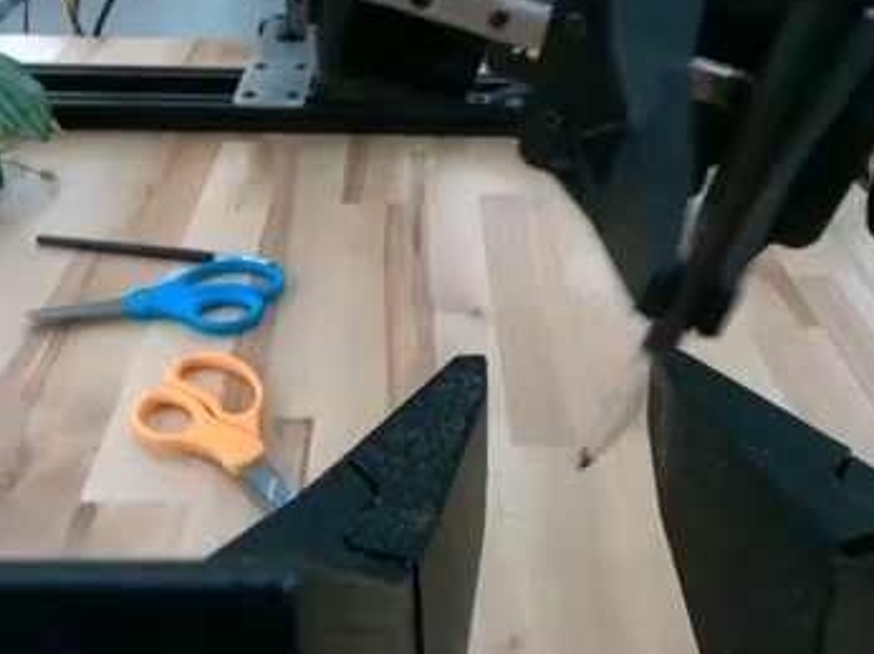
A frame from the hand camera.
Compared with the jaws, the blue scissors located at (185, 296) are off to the left.
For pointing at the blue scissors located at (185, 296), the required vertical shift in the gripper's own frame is down.
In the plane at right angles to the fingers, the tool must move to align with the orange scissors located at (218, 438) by 0.126 m to the left and 0.138 m down.
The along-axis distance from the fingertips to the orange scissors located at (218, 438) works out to 0.196 m.
